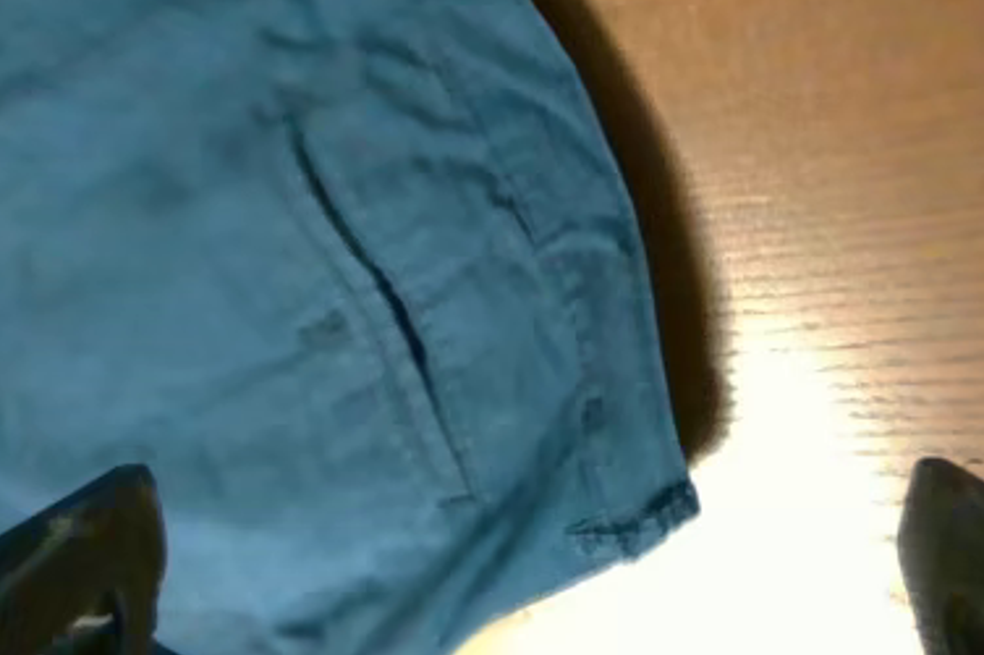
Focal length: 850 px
Q1. Give the straight-line distance between the blue cloth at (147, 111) and the tool tip.
A1. 273mm

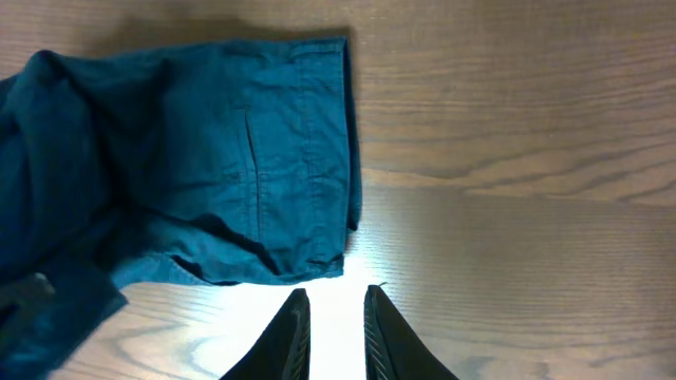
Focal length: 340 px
Q2. Give the straight-line distance between the blue fabric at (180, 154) and the tool tip.
A2. 314mm

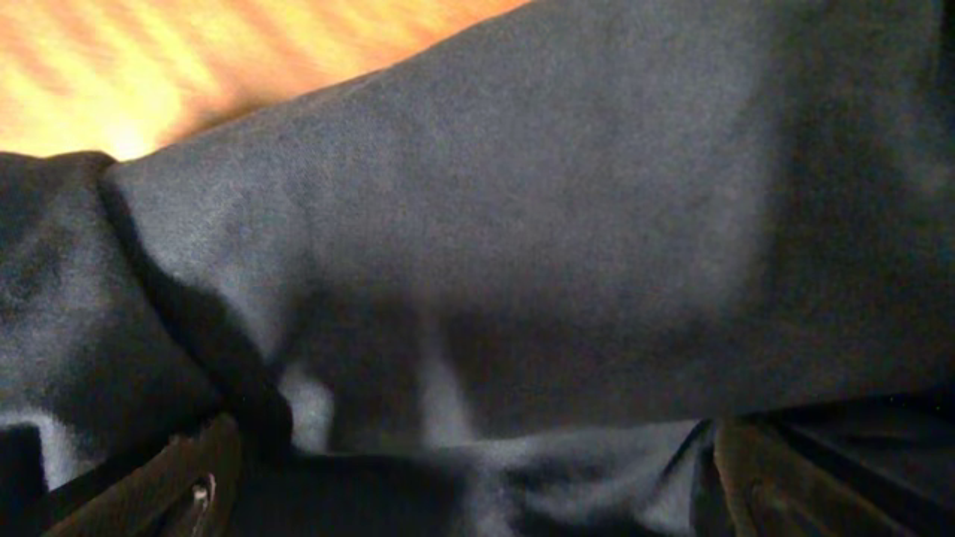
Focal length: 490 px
Q3. Give the straight-line distance between the dark cloth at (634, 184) and the tool tip.
A3. 57mm

